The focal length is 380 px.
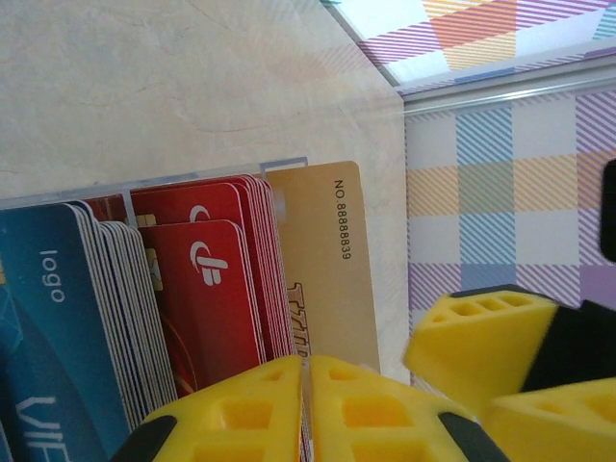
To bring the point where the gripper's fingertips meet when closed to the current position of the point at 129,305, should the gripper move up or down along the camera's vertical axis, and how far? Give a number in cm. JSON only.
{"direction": "up", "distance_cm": 1.9}

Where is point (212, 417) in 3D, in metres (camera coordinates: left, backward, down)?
(0.016, -0.065, 0.032)

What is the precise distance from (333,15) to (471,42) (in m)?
0.220

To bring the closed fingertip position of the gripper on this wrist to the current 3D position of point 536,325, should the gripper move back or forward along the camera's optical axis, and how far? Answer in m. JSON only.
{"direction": "forward", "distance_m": 0.052}

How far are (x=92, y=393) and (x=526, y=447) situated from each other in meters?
0.102

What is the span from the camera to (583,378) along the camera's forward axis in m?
0.149

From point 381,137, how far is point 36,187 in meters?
0.455

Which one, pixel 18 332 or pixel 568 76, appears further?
pixel 568 76

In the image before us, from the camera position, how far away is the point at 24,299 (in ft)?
0.271

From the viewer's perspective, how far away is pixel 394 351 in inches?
21.82

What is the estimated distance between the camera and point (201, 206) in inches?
3.49

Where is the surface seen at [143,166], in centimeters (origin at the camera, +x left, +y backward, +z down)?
(7.6, -18.0, -3.2)

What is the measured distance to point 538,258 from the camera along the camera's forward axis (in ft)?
2.046

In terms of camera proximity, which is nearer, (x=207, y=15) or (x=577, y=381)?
(x=577, y=381)

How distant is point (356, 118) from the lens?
17.19 inches

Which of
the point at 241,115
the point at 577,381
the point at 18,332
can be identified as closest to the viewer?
the point at 18,332

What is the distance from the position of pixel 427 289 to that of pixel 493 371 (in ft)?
1.933

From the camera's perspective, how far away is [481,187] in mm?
663

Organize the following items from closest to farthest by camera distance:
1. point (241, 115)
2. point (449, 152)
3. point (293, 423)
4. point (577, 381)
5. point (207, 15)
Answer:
point (293, 423)
point (577, 381)
point (207, 15)
point (241, 115)
point (449, 152)

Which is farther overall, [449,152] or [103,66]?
[449,152]

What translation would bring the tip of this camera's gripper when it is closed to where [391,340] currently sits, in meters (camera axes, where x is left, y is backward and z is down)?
(-0.126, -0.448, 0.120)

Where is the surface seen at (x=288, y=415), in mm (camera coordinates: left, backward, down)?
(2, -63, 31)

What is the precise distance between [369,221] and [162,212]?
39.4 cm

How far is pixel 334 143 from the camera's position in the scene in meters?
0.380

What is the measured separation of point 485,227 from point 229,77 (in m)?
0.569

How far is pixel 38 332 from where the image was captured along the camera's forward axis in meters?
0.084

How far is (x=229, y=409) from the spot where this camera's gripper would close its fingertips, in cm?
2.7
